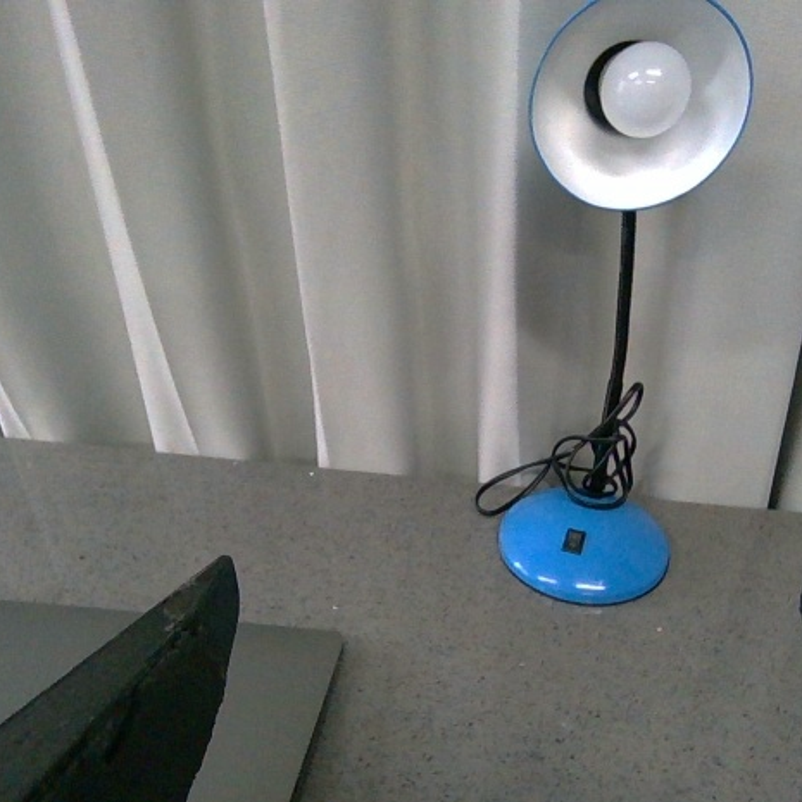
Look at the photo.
L/R of the laptop at pixel (269, 708) w.r.t. gripper = left
the blue desk lamp at pixel (585, 549) lateral side = right
